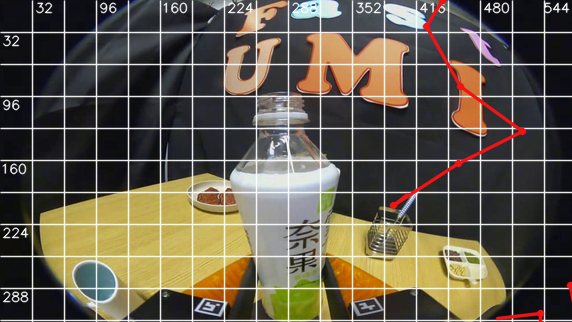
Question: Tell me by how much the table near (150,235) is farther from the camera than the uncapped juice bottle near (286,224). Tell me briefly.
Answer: 20.0 cm farther.

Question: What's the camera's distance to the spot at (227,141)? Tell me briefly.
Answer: Depth: 80.5 cm.

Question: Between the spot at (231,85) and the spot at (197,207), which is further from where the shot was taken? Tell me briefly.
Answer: The spot at (231,85).

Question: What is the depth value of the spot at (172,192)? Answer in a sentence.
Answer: The camera is 49.9 cm from the spot at (172,192).

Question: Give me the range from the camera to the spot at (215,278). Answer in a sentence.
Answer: That's 9.0 cm.

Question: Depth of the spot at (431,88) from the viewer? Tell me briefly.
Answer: 40.2 cm or so.

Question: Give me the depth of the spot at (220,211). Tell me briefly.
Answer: Roughly 42.3 cm from the viewpoint.

